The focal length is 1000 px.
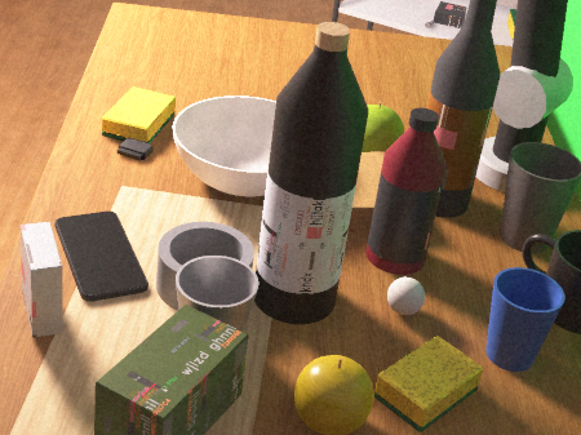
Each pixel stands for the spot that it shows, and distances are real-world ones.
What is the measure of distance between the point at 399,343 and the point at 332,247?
12.7 centimetres

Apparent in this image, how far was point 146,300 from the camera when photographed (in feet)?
3.408

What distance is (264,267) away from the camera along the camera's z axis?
1018mm

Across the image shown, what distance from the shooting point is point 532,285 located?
101.5 centimetres

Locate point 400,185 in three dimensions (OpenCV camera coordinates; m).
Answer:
(0.117, -0.034, 1.060)

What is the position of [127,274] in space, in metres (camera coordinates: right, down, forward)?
(-0.171, 0.059, 1.057)

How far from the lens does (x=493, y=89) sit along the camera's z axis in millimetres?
1143

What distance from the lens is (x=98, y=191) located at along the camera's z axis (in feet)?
3.908

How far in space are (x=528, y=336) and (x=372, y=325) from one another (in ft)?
0.532

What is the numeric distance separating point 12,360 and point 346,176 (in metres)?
0.356

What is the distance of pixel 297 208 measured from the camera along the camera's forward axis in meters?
0.955

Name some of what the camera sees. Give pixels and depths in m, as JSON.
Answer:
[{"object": "bottle", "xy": [407, 198], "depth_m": 1.065}, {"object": "plug", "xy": [134, 149], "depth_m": 1.258}]

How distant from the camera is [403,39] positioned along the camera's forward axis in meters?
1.666

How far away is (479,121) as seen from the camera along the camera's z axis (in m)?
1.158
